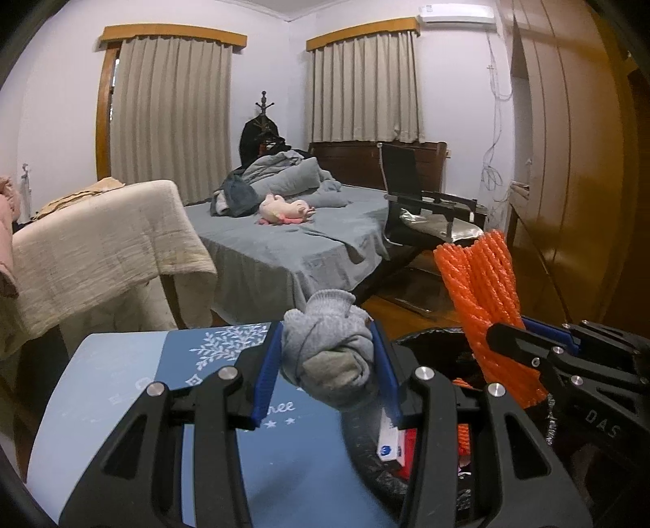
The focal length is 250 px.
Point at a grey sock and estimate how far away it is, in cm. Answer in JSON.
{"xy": [328, 352], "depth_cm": 9.9}
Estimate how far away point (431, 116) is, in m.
2.130
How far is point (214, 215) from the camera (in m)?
1.657
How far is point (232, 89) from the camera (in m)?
2.378
